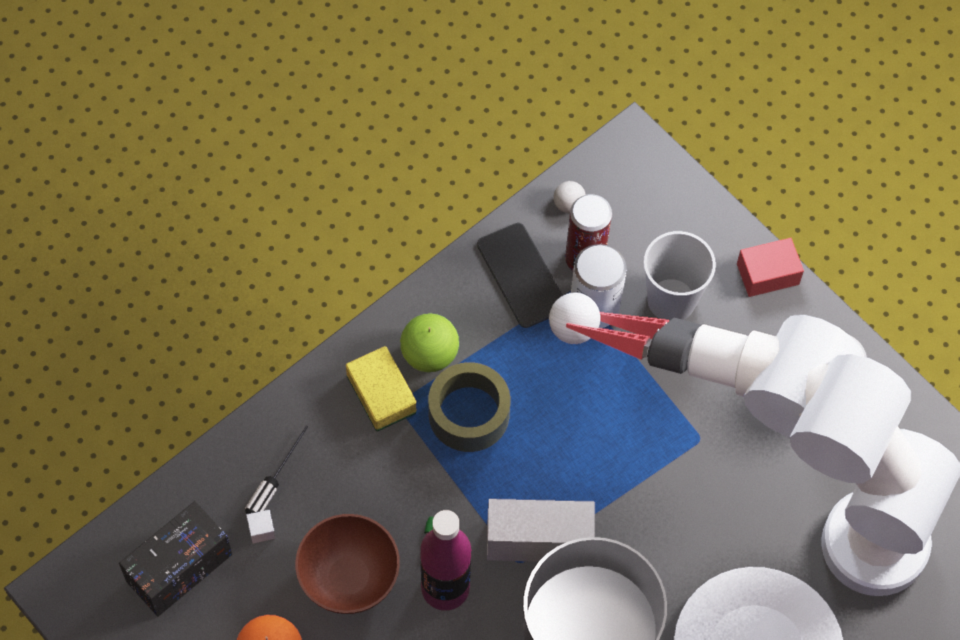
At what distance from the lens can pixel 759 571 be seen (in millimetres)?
2713

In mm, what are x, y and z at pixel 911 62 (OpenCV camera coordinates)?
(791, -472, 4033)

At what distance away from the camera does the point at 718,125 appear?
13.022 ft

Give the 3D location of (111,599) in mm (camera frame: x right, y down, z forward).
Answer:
(-453, 343, 2704)

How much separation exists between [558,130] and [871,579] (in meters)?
1.465

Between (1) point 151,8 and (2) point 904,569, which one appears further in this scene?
(1) point 151,8

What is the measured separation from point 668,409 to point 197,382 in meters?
1.161

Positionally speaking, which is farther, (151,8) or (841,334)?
(151,8)

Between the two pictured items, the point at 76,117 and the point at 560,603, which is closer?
the point at 560,603

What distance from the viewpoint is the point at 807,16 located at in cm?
407.2

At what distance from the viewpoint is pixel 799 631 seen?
2.697 m

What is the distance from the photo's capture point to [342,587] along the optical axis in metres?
2.711

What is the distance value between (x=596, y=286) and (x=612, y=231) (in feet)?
0.625

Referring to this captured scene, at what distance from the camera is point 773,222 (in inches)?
152.98

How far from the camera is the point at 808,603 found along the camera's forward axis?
8.862 ft

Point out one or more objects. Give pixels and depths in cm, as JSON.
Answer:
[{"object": "cup", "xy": [677, 274], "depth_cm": 289.0}, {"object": "block", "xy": [260, 526], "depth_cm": 271.7}]

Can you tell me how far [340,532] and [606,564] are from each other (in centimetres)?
33.1

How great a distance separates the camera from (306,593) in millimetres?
2659
